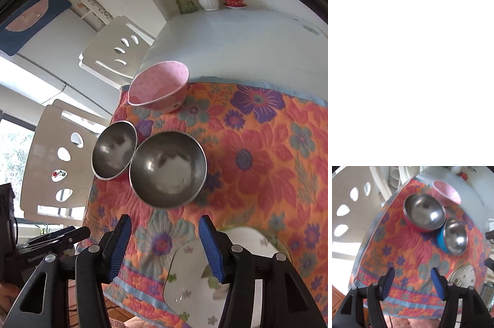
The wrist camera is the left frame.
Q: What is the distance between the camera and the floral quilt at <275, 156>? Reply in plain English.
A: The depth is 19.8 centimeters.
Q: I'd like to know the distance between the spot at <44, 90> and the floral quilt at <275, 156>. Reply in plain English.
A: It's about 105.1 centimeters.
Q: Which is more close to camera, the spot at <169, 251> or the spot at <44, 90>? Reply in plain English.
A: The spot at <169, 251>, it seems.
